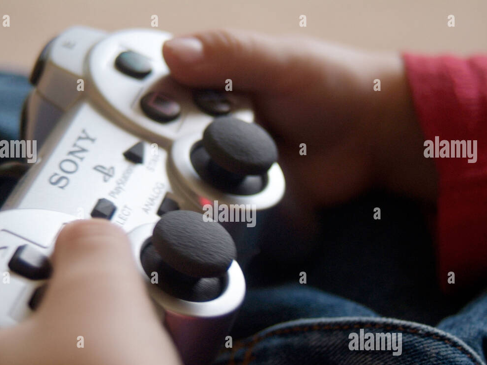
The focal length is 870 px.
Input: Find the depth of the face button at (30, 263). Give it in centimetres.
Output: 19.4 centimetres.
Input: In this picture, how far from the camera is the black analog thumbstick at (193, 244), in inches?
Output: 7.9 inches.
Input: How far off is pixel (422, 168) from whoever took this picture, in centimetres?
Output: 28.5 centimetres.
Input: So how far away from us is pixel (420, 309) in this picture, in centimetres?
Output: 26.0 centimetres.
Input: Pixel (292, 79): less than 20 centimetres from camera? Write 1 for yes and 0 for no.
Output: 0
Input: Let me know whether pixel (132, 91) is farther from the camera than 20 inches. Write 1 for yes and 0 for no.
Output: 0
